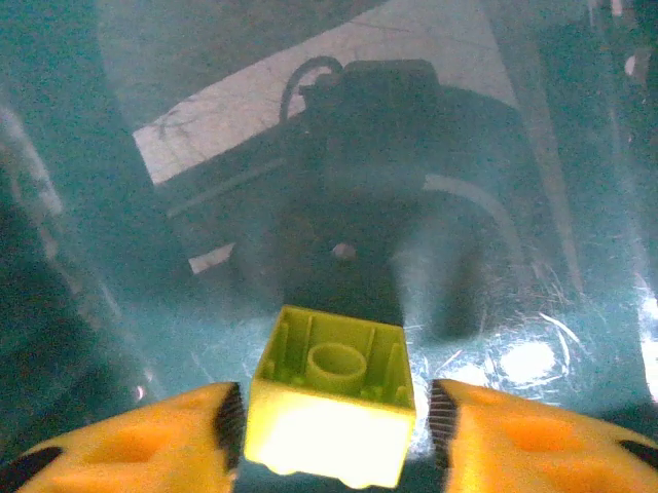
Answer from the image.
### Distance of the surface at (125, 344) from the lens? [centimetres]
11.0 cm

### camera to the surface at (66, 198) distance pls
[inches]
3.9 in

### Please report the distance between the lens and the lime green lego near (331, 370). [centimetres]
8.7 cm

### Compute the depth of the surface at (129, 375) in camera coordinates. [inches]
4.4 in

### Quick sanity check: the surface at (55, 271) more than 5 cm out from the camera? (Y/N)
Y

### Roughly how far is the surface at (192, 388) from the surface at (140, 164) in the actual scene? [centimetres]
6.3 cm

